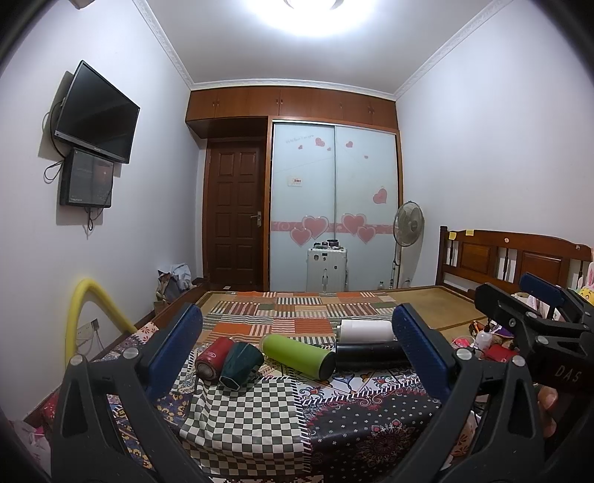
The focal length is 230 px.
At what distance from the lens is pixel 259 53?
166.3 cm

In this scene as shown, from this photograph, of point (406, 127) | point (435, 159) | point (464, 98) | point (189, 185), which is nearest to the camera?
point (464, 98)

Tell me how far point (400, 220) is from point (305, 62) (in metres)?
1.858

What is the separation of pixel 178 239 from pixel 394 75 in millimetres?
3038

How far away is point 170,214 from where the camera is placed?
82.11 inches

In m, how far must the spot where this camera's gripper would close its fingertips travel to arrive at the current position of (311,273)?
1.964

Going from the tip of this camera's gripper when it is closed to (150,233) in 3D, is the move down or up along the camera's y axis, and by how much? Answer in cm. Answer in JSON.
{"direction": "up", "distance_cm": 8.5}

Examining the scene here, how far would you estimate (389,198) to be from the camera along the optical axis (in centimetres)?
243.8

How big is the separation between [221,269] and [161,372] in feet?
10.029

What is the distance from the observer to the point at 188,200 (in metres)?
2.561

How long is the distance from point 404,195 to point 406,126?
83.4cm

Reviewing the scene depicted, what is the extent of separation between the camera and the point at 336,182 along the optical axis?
2397 mm

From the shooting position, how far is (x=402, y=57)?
1.511 meters

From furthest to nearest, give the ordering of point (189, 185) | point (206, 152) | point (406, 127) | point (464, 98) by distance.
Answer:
point (206, 152) > point (189, 185) > point (406, 127) > point (464, 98)

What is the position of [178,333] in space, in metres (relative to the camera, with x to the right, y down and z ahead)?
(-0.055, 0.044, 0.088)

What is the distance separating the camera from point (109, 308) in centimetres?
102.9

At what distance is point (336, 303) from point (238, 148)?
8.027 feet

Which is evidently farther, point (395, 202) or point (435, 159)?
point (395, 202)

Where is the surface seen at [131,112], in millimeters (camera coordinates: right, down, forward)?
(-1134, -863, 1066)

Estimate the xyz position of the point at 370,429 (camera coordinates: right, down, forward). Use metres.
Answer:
(0.110, 0.289, 0.243)

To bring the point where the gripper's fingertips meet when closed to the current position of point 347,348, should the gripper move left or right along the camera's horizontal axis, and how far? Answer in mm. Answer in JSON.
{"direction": "right", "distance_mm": 102}

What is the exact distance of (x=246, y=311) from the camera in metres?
1.220

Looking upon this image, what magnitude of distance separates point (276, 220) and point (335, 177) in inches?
31.40

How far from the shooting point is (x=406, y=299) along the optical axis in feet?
4.676

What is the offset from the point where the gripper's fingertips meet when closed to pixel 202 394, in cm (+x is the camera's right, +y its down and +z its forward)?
(-16.4, 23.2, 16.9)

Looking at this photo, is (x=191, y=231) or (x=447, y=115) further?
(x=191, y=231)

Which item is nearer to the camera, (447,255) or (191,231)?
(447,255)
